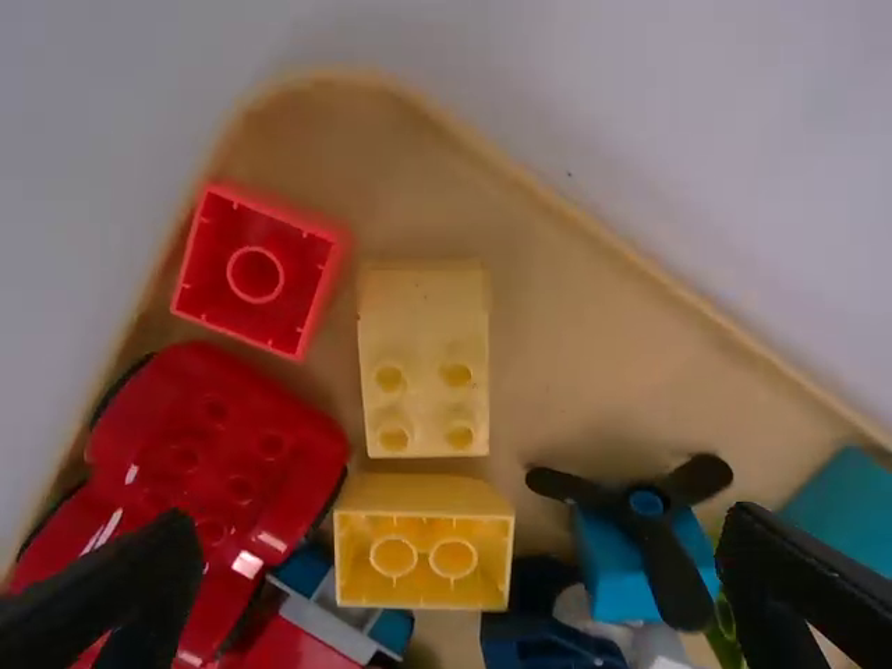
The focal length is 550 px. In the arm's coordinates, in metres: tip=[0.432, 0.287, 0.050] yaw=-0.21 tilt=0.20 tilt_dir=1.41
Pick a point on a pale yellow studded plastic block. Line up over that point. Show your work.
Pale yellow studded plastic block: at (424, 356)
Where the gripper would land: (462, 427)
Gap right in the image ≈ -0.009 m
Gap up in the image ≈ 0.019 m
Image right, in the arm's axes = (cos(yaw), sin(yaw)) = (cos(-0.21), sin(-0.21)) = (0.978, -0.208)
Image up, in the arm's axes = (-sin(yaw), cos(yaw)) = (0.208, 0.978)
Move = gap right × image right + gap up × image up = -0.009 × (0.978, -0.208) + 0.019 × (0.208, 0.978) = (-0.005, 0.020) m
New position = tip + move = (0.432, 0.287) + (-0.005, 0.020) = (0.427, 0.307) m
Length of the move = √((-0.005)² + 0.020²) = 0.021 m
Lined up before moving (within 0.02 m)? 0.021 ≥ 0.02, so no
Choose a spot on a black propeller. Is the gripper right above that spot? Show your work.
Black propeller: at (669, 565)
Where the gripper would land: (462, 427)
Gap right in the image ≈ 0.052 m
Gap up in the image ≈ -0.031 m
Image right, in the arm's axes = (cos(yaw), sin(yaw)) = (cos(-0.21), sin(-0.21)) = (0.978, -0.208)
Image up, in the arm's axes = (-sin(yaw), cos(yaw)) = (0.208, 0.978)
Move = gap right × image right + gap up × image up = 0.052 × (0.978, -0.208) + (-0.031) × (0.208, 0.978) = (0.044, -0.041) m
New position = tip + move = (0.432, 0.287) + (0.044, -0.041) = (0.476, 0.246) m
Length of the move = √(0.044² + (-0.041)²) = 0.060 m
Lined up (within 0.02 m)? 0.060 ≥ 0.02, so no
